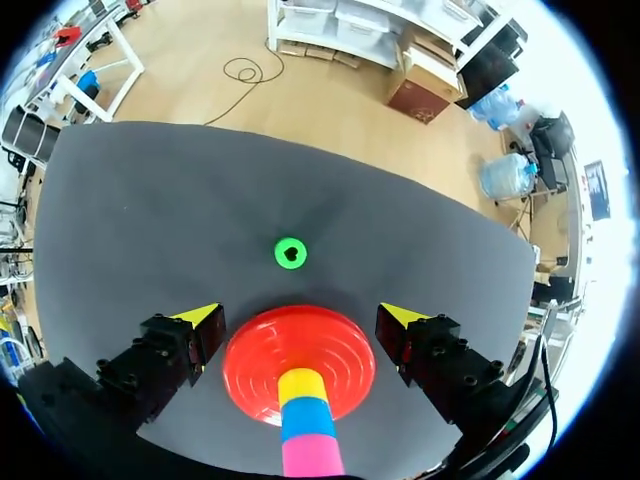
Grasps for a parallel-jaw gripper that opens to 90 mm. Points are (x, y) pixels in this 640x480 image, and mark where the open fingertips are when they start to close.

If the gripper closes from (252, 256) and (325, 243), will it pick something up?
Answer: Yes

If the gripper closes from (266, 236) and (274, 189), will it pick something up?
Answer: No

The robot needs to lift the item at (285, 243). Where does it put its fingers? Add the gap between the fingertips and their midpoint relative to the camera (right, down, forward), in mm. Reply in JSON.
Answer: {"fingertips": [[265, 252], [313, 252]], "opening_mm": 45, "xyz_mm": [-17, 18, 195]}

